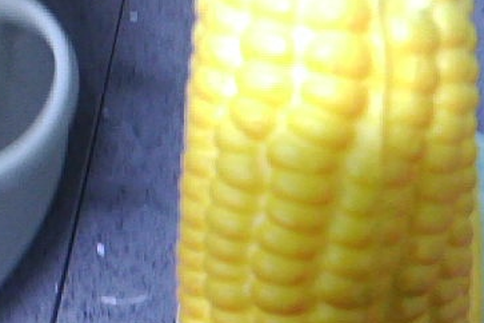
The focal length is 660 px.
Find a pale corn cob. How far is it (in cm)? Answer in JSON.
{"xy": [330, 246], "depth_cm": 8.3}
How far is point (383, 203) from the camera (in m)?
0.083
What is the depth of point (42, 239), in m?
0.308
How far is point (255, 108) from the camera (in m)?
0.081
